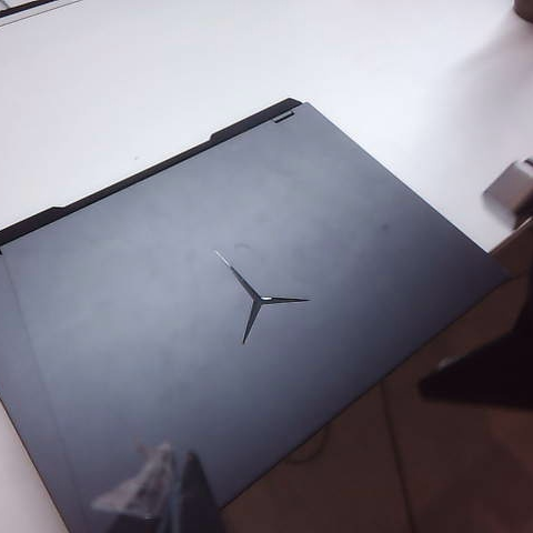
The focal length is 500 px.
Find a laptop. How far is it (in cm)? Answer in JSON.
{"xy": [208, 305], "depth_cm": 37.1}
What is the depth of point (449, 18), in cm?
65.1
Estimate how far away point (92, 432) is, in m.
0.316
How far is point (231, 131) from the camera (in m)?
0.478
